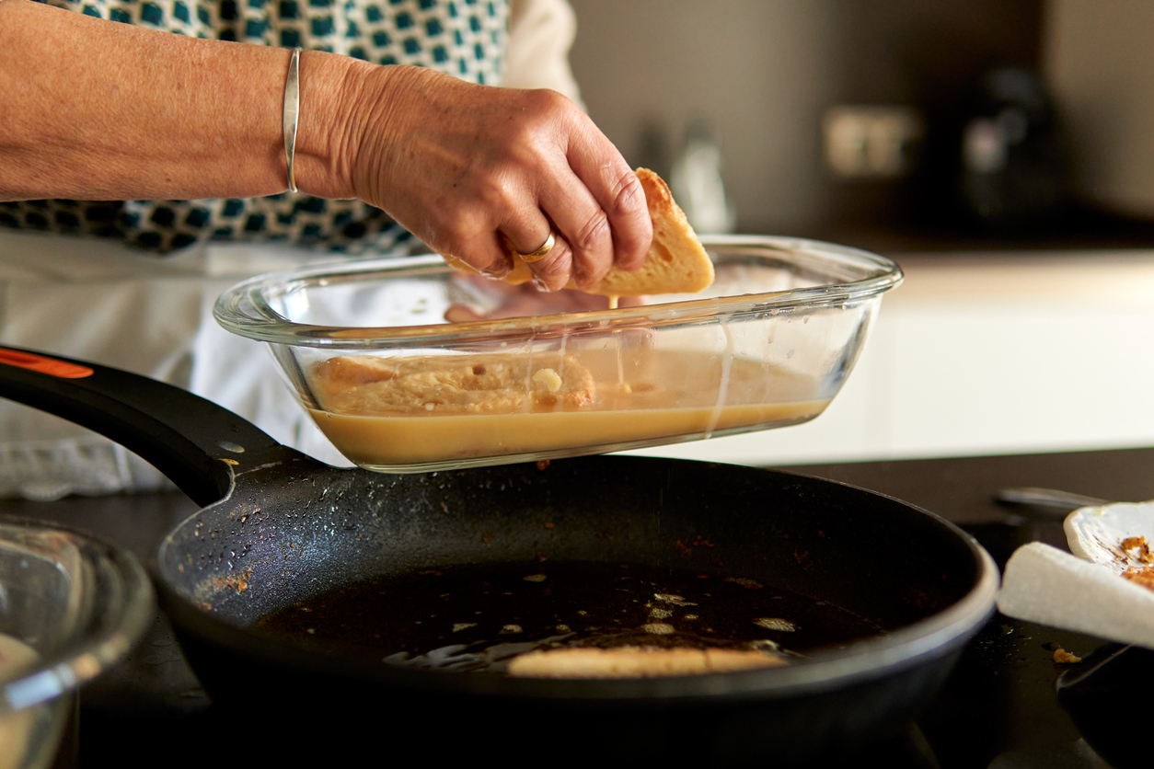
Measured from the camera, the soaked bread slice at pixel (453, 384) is 0.601 m away.
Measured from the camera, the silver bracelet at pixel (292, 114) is 0.624 m away.
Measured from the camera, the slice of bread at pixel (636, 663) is 0.488 m away.
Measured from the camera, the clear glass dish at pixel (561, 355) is 0.600 m away.
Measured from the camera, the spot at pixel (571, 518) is 0.646 m away.
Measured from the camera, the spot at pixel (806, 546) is 0.603 m away.
